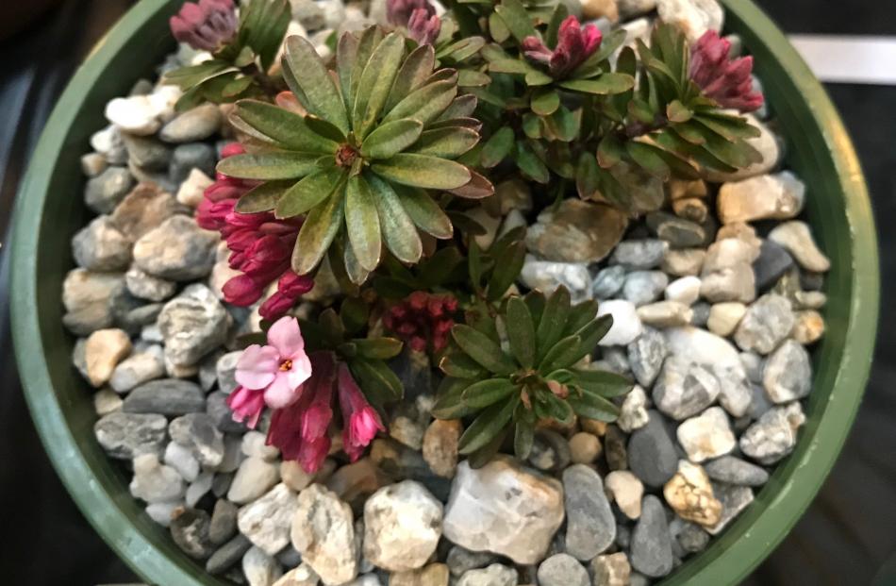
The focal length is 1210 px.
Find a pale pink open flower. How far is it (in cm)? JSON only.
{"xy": [276, 364], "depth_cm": 18.4}
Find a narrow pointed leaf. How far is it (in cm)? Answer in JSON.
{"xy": [423, 171], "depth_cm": 17.2}
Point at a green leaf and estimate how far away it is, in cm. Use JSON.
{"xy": [376, 83], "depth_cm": 17.7}
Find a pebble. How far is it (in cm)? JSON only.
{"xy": [504, 510], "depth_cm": 20.1}
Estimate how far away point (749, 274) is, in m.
0.22
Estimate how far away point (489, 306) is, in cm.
20.9
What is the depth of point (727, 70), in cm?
19.9
